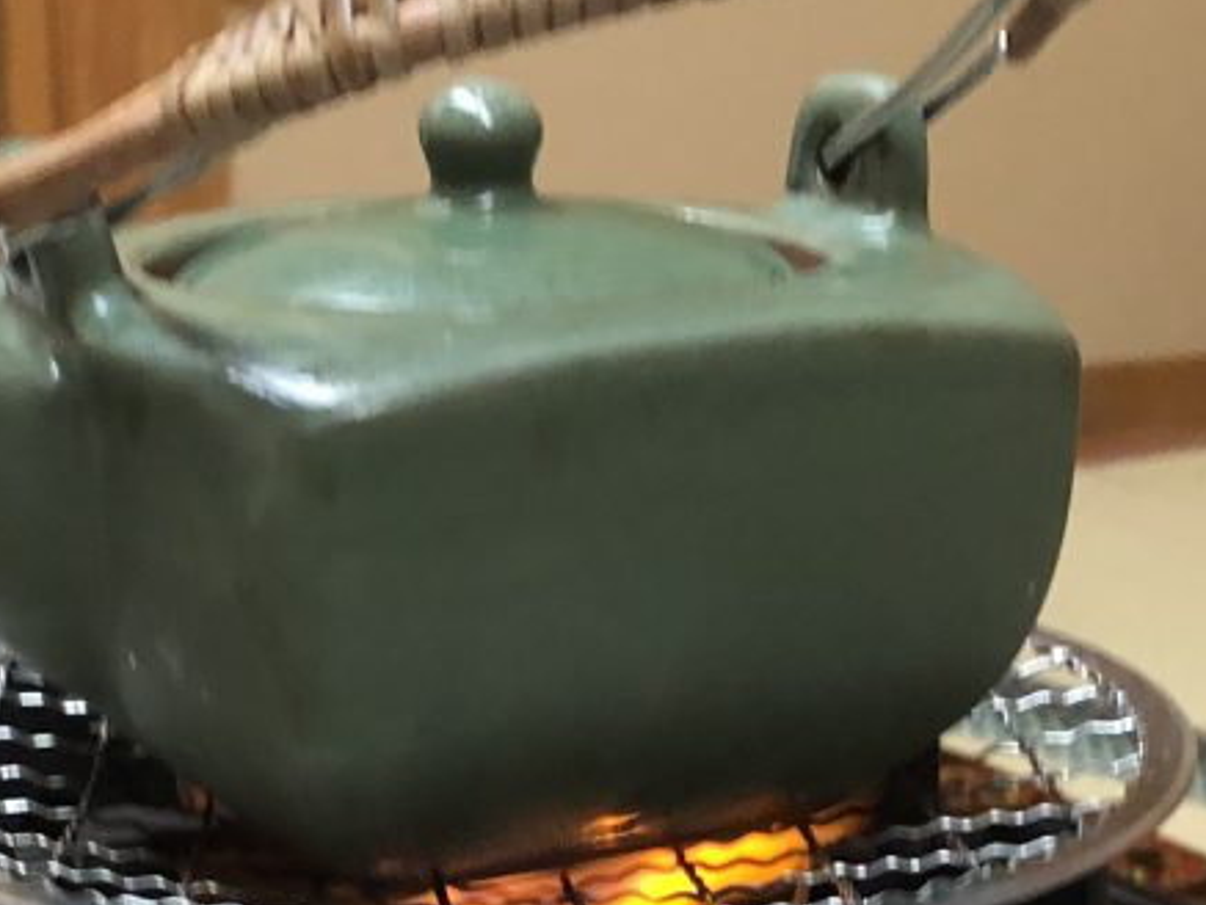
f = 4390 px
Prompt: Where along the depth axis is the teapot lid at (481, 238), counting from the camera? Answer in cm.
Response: Approximately 46.1 centimeters.

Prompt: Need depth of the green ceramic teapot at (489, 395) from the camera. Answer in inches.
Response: Approximately 17.1 inches.

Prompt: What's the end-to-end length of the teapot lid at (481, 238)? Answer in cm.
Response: Approximately 6.7 centimeters.

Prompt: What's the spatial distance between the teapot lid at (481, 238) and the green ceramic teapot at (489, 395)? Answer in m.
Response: Approximately 0.034 meters.

